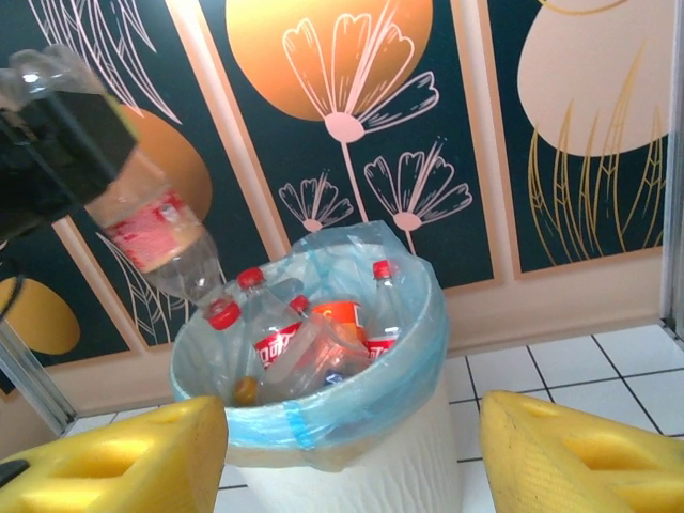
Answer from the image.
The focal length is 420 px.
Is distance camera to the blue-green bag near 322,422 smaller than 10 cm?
No.
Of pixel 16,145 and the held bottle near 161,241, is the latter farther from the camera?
Yes.
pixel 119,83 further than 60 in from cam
No.
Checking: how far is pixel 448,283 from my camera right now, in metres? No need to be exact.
0.70
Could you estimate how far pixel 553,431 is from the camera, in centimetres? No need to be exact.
7
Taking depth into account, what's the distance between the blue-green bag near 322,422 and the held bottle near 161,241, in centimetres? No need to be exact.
18
